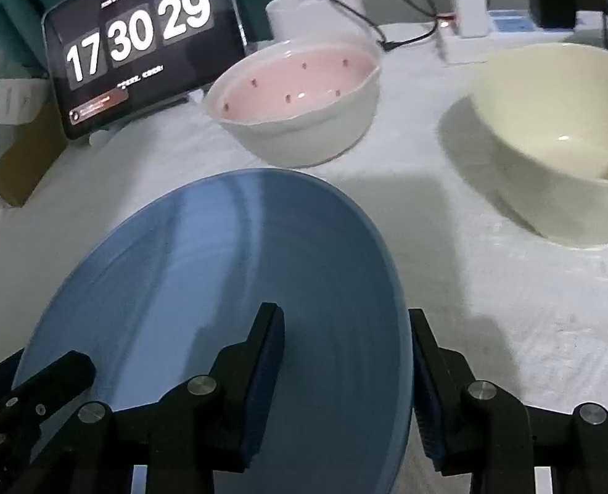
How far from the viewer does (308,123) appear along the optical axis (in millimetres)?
197

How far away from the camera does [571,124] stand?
17.5 centimetres

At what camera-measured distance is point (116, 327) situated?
17.6cm

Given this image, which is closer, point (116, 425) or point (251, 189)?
point (116, 425)

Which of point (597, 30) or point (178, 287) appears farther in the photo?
point (597, 30)

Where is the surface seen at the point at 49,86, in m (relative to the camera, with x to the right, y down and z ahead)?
(-0.324, -0.188, 0.364)

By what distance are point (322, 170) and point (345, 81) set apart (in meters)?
0.079

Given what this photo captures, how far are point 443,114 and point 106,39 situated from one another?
0.361 metres

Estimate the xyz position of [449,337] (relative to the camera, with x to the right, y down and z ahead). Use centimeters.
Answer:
(6.2, 4.0, 15.2)

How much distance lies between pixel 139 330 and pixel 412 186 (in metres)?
0.168

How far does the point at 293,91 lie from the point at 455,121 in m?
0.127

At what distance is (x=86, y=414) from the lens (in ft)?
0.227

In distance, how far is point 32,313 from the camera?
245 millimetres

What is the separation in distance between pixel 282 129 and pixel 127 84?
10.36 inches

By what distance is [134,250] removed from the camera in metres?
0.189

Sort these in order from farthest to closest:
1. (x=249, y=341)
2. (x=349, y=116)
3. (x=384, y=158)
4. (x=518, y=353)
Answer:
1. (x=384, y=158)
2. (x=349, y=116)
3. (x=518, y=353)
4. (x=249, y=341)

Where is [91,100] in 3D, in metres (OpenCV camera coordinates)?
(-0.247, -0.159, 0.361)

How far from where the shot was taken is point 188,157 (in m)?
0.300

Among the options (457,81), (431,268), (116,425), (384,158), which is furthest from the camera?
(457,81)

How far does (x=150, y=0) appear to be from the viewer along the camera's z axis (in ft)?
1.043

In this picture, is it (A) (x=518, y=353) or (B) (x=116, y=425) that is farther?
(A) (x=518, y=353)

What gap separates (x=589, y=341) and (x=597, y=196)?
6.5 centimetres

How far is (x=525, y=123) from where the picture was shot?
0.181 metres
